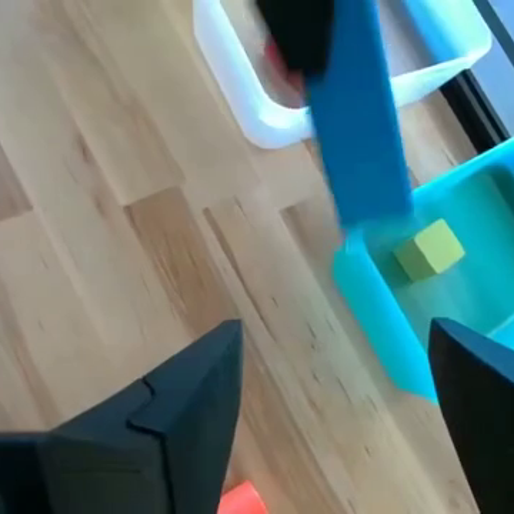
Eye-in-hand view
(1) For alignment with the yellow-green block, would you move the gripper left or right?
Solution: right
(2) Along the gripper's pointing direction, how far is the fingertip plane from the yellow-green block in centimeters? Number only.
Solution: 19.6
